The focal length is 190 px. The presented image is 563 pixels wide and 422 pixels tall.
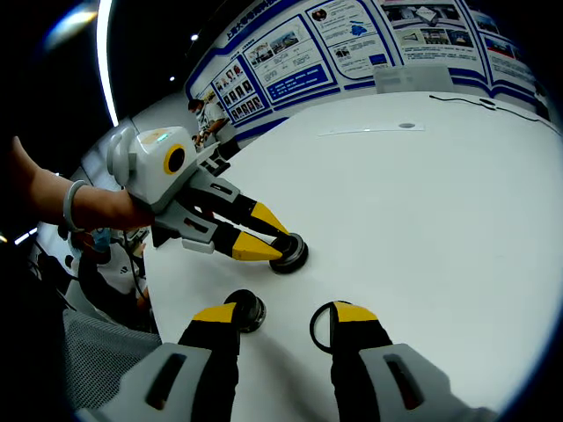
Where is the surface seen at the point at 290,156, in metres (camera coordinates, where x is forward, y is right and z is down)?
(0.444, 0.014, -0.152)

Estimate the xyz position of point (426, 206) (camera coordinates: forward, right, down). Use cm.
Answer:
(16.4, 15.7, -1.3)

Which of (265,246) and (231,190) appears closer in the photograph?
(265,246)

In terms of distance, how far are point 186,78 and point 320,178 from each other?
4.453m

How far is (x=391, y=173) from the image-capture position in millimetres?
232

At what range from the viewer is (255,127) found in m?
2.934

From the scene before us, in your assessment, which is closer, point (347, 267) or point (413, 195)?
point (347, 267)

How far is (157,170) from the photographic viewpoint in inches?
4.77

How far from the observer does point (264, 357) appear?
0.411ft

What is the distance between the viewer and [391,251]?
0.495 ft

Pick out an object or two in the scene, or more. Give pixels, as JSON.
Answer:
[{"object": "thin black rubber ring", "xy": [319, 327]}]

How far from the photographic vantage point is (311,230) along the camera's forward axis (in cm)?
21.9

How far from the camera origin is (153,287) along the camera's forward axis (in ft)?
0.922

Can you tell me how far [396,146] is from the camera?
27.9 centimetres

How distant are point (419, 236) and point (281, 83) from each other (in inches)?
104.03

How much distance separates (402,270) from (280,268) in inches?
4.62

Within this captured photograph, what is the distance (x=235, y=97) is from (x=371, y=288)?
134.11 inches

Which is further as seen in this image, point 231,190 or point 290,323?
point 231,190
